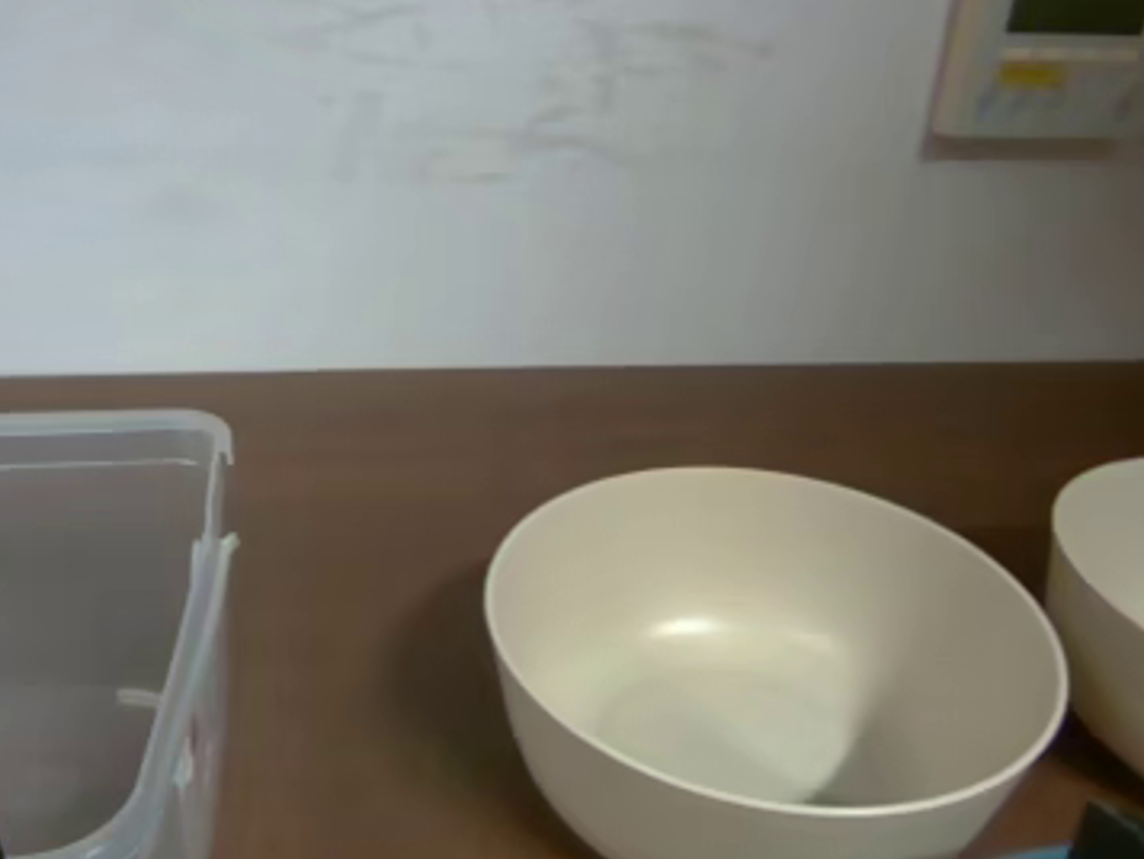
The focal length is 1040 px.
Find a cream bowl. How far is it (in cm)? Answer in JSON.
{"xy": [783, 665], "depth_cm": 38.5}
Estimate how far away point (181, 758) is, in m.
0.215
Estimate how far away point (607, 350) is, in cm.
64.3
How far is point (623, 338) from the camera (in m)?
0.641
